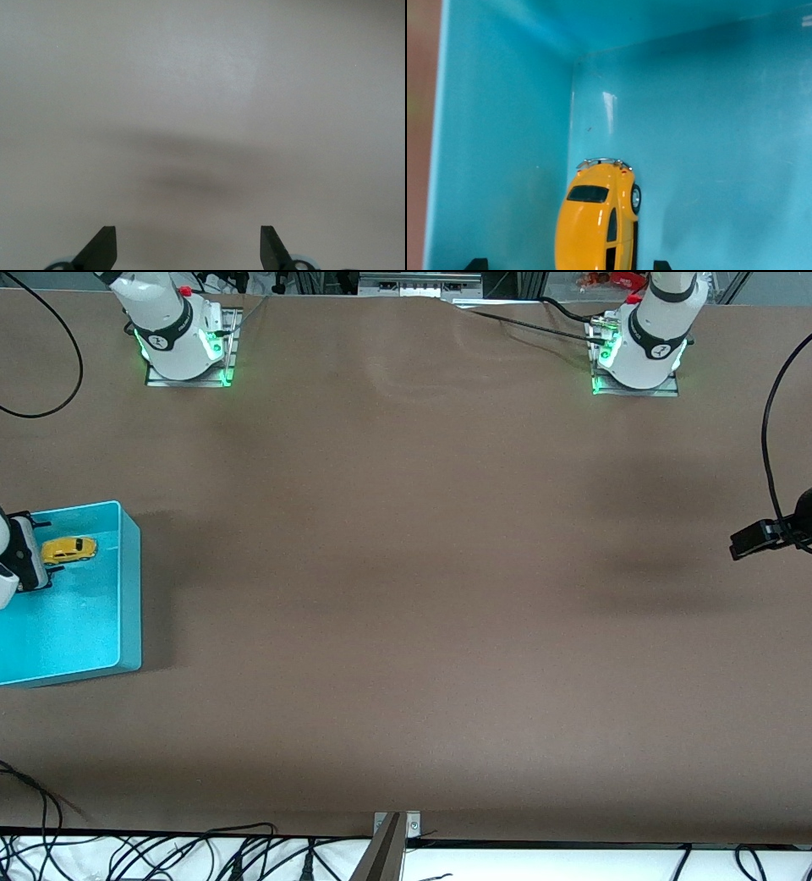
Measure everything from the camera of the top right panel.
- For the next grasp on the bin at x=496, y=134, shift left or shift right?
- left
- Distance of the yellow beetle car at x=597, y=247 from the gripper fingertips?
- 20 millimeters
